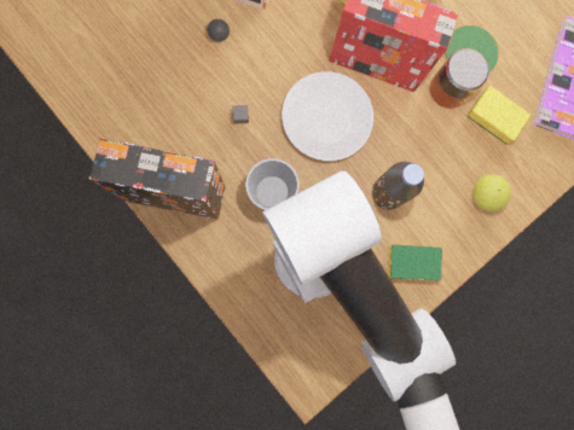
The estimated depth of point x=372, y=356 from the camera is 86.2 cm.
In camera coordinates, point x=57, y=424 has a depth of 179.0 cm.
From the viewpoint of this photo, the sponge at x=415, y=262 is 100.4 cm away.
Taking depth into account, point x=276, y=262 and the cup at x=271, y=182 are 14.2 cm apart.
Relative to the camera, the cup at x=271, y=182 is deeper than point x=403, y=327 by 22.7 cm.
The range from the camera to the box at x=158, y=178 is 81.1 cm.
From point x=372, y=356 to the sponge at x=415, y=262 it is 21.1 cm.
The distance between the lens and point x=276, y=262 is 99.2 cm.
